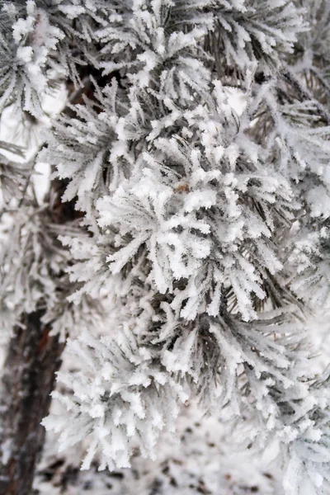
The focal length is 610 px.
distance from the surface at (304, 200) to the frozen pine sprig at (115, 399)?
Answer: around 21.7 centimetres
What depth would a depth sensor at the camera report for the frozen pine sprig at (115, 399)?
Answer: around 47.1 centimetres
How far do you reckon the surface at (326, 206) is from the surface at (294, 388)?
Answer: around 15.9 centimetres
